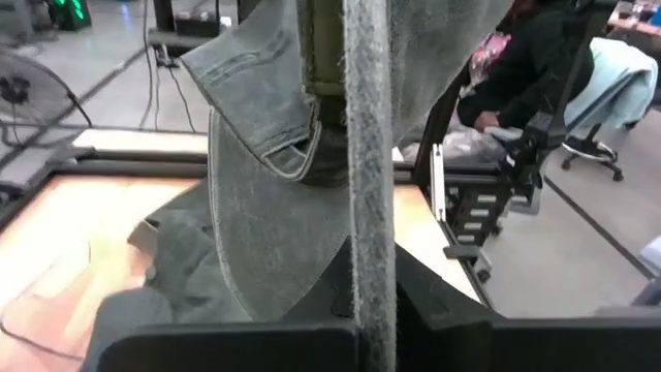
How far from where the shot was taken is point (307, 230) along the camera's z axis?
0.153 metres

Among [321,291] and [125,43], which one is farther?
[125,43]

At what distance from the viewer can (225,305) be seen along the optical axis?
0.344 m

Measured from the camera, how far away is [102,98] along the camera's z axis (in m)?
2.579

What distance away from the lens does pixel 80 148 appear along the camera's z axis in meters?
0.663

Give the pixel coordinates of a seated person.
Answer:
(538, 62)

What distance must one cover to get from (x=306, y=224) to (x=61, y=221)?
0.565 m

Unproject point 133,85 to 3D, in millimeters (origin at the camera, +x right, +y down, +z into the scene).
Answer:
(-1714, -893, 2849)

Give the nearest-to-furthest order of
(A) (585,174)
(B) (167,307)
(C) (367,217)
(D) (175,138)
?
1. (C) (367,217)
2. (B) (167,307)
3. (D) (175,138)
4. (A) (585,174)

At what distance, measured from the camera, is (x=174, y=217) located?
0.400 meters

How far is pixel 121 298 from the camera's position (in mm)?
321

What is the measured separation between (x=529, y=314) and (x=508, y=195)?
102.5 centimetres

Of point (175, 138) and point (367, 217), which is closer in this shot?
point (367, 217)

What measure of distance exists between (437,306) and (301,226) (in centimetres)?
9.8

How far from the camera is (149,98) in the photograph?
2.665 meters

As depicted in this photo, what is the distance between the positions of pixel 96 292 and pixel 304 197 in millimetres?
435

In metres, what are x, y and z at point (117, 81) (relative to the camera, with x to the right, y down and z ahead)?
(-1.869, -0.934, 2.865)

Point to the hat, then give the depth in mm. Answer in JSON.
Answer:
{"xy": [370, 216], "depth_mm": 65}

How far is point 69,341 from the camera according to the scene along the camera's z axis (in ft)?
1.260
